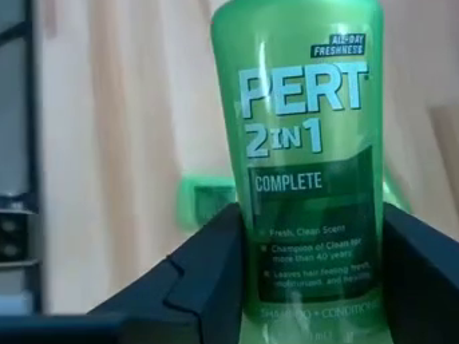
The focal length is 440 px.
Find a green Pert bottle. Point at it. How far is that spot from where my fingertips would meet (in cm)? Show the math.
Where the fingertips would meet: pixel (319, 228), depth ~ 10.9 cm
Green Pert bottle: pixel (297, 32), depth ~ 8.4 cm
Ahead = object depth - fingertip depth = 8.4 - 10.9 = -2.5 cm
Right of the fingertips ~ -0.7 cm
Down from the fingertips ~ -4.2 cm
Total distance = sqrt(ahead**2 + right**2 + down**2) = sqrt((-2.5)**2 + (-0.7)**2 + (-4.2)**2) = 4.9 cm
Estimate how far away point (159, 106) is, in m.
0.342
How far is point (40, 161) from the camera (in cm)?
38.4
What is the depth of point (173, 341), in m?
0.050
